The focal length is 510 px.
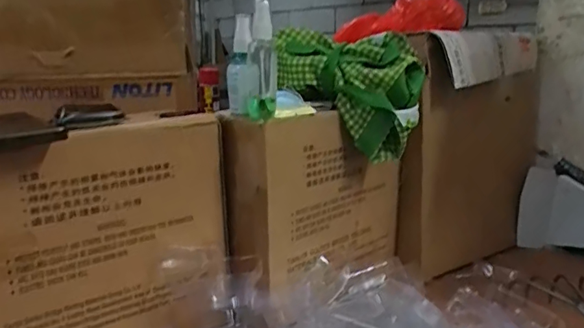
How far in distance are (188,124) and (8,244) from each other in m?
0.227

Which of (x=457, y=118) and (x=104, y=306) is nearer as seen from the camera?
(x=104, y=306)

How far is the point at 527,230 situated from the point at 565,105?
238 mm

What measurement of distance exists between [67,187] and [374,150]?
37.7cm

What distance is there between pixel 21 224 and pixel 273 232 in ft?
0.893

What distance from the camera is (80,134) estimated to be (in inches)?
21.07

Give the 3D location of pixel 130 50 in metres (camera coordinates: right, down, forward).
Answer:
(-0.257, -0.180, 0.806)

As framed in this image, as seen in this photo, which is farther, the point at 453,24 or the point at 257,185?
the point at 453,24

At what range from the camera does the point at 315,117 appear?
64.4 cm

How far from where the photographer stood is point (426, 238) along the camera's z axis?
79.5cm

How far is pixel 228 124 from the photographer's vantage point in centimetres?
63.0

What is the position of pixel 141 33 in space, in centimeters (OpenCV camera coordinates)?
(-22.3, -19.4, 75.0)

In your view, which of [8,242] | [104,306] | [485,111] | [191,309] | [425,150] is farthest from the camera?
[485,111]

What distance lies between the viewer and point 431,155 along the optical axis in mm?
787

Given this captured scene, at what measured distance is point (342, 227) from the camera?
0.713 meters

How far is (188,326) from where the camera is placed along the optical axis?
2.064 feet

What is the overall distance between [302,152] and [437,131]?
10.57 inches

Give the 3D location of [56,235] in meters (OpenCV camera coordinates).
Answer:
(-0.248, 0.076, 0.534)

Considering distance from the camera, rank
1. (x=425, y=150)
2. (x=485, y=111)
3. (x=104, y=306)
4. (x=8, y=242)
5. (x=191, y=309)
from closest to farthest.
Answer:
(x=8, y=242), (x=104, y=306), (x=191, y=309), (x=425, y=150), (x=485, y=111)

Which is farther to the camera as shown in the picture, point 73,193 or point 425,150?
point 425,150

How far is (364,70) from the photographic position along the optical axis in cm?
65.6

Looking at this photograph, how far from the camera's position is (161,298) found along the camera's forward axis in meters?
0.613

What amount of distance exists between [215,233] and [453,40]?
17.27 inches
